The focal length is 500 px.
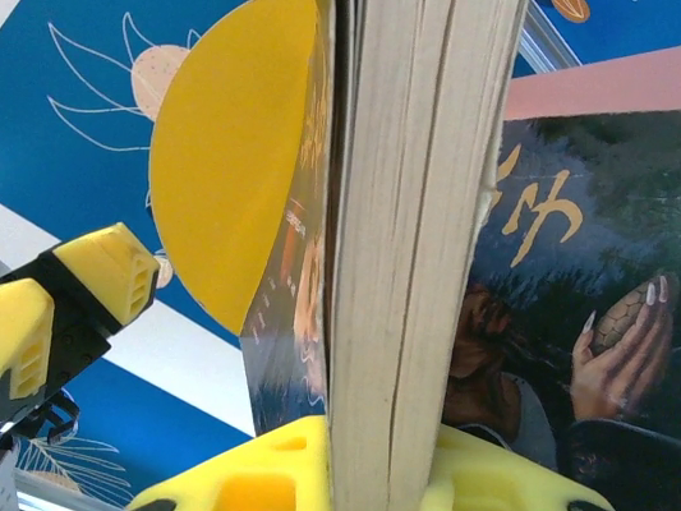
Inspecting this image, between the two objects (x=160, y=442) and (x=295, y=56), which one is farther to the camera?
(x=160, y=442)

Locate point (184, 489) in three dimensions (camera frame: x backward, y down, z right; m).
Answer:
(-0.066, 0.031, -0.021)

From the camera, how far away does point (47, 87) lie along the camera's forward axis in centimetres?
62.7

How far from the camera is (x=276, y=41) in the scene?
243mm

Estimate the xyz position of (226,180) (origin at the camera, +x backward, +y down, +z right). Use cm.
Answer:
(-24.8, -3.6, -5.5)

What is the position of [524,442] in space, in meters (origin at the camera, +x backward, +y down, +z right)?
(-0.116, 0.045, 0.044)

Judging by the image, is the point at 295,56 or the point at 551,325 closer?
the point at 551,325

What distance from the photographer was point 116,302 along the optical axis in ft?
0.94

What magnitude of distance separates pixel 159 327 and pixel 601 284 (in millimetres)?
727

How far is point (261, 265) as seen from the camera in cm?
26.1

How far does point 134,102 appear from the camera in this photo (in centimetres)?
65.1

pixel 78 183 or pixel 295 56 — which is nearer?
pixel 295 56

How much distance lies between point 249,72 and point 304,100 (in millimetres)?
29

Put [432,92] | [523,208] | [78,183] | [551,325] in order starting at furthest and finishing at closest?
[78,183] → [523,208] → [551,325] → [432,92]

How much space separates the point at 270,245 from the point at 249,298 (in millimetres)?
29

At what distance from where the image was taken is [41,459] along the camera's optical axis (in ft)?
2.58

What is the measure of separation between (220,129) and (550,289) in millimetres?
172

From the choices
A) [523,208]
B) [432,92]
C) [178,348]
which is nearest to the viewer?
[432,92]

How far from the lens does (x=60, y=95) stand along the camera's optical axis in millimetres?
633

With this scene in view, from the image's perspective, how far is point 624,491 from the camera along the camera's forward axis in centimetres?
9.3

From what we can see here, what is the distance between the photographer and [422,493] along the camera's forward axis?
6.6 centimetres

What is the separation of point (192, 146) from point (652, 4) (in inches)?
20.77

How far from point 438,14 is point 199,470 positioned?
0.214ft
